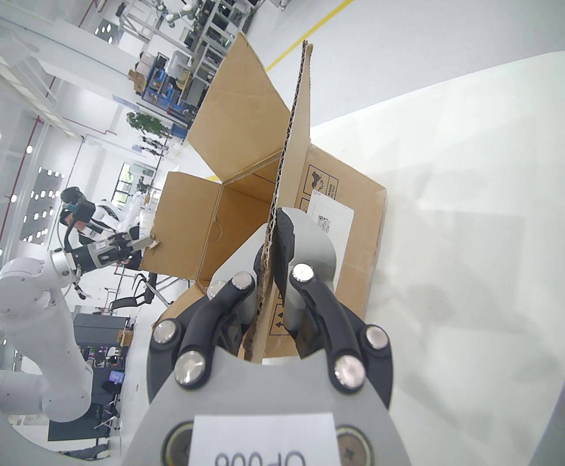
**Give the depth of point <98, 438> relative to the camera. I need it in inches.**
136.2

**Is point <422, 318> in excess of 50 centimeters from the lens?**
No

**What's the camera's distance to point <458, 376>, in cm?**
19.9

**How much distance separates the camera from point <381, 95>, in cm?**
112.0

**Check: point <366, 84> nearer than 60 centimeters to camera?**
No

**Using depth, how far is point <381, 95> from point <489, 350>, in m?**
1.323

